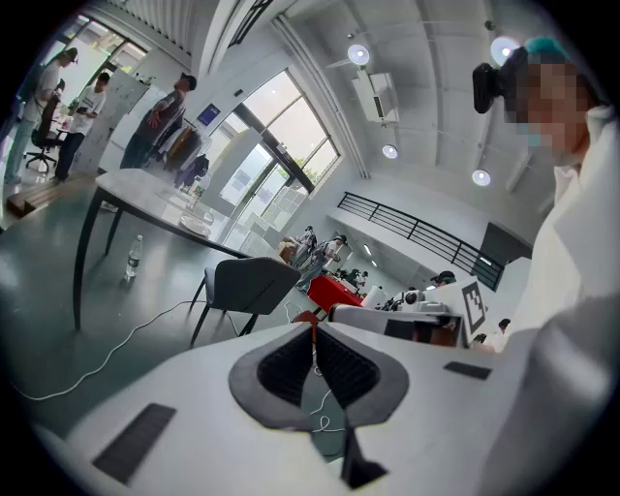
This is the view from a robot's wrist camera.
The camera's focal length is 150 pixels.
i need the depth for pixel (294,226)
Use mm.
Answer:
around 4885 millimeters
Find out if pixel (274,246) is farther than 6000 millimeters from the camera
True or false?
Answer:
false
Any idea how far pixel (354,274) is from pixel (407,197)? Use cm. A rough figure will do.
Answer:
around 349 centimeters
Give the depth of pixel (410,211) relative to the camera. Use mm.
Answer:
around 4321 millimeters
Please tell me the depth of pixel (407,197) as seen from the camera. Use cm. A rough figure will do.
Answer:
around 451 centimeters
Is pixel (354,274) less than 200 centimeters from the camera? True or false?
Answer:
false
